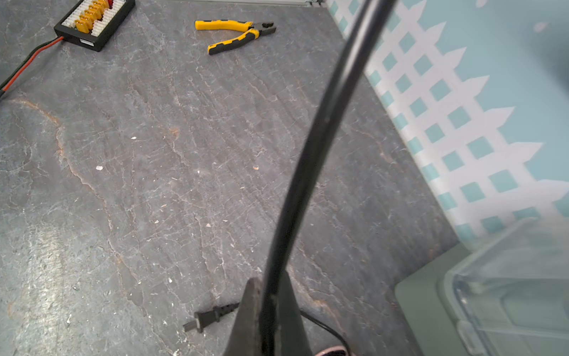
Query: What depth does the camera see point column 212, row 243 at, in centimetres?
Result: 32.2 cm
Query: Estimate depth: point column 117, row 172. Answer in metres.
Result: 0.309 m
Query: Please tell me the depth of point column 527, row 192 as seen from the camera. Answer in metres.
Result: 0.417 m
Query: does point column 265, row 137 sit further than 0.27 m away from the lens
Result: Yes
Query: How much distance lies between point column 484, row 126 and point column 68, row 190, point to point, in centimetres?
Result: 64.8 cm
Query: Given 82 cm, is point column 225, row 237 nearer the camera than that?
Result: Yes
